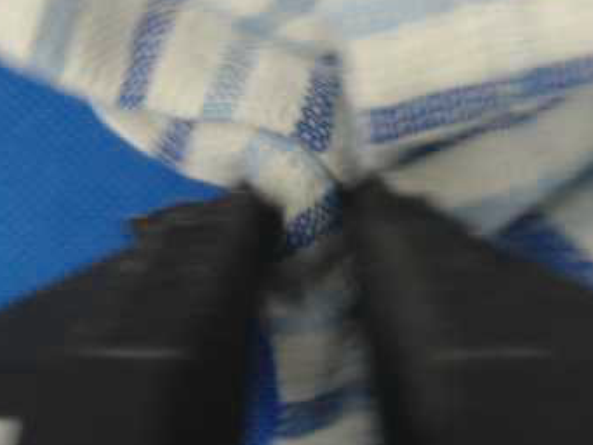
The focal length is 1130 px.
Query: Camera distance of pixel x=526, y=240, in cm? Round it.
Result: Around 16 centimetres.
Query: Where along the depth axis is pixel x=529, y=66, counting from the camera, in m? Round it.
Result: Around 0.15 metres.
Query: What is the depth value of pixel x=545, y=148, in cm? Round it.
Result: Around 16 centimetres.
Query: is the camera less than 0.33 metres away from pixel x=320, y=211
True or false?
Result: True.
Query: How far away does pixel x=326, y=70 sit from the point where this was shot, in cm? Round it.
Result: Around 16 centimetres.
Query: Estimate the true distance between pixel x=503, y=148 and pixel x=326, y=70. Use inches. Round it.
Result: Around 1 inch.
